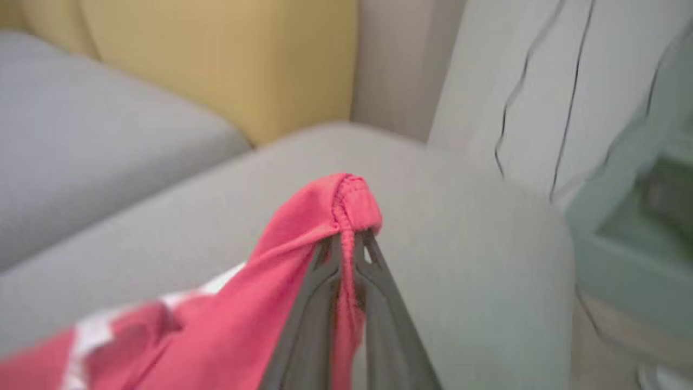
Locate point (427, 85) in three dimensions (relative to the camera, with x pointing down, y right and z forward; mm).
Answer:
(-342, 230, 742)

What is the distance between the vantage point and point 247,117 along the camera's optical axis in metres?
0.64

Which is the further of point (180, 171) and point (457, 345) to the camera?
point (180, 171)

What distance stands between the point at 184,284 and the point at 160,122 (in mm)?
561

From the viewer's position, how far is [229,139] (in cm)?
65.0

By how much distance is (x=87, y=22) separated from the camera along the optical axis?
103.4 cm

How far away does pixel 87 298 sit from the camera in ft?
0.78

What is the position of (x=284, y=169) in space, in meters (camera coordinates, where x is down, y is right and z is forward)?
(-0.064, -0.107, 0.459)

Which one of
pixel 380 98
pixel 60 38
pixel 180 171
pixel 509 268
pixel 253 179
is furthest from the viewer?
pixel 60 38

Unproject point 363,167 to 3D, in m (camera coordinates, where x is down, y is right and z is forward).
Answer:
(-0.071, 0.032, 0.489)

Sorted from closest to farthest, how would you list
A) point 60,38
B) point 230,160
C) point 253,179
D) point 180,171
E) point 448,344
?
1. point 448,344
2. point 253,179
3. point 180,171
4. point 230,160
5. point 60,38

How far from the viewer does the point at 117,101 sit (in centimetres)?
72.0

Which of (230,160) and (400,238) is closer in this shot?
(400,238)

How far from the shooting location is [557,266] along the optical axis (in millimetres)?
341

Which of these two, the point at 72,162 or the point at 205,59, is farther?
the point at 205,59

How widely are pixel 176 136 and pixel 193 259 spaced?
44.6 centimetres

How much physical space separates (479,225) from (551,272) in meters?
0.10

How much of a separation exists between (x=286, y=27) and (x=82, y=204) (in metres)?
0.49

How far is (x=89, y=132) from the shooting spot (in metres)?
0.55

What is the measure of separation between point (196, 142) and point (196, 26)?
289 millimetres

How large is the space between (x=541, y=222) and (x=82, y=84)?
1.31 metres

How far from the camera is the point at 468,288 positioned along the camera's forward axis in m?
0.30

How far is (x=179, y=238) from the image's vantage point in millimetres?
311
